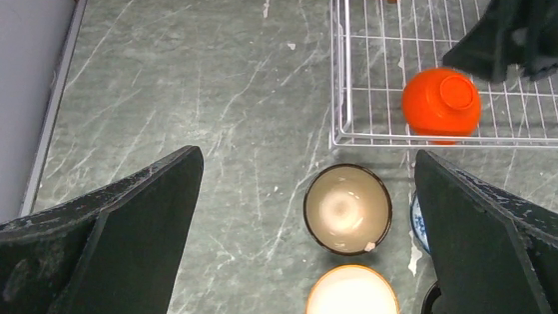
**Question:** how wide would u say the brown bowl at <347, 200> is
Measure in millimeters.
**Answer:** About 111 millimetres

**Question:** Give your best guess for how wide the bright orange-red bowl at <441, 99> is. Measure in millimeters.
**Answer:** About 101 millimetres

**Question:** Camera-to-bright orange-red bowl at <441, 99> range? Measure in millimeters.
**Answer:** About 504 millimetres

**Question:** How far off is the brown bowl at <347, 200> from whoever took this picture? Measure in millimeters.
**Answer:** About 537 millimetres

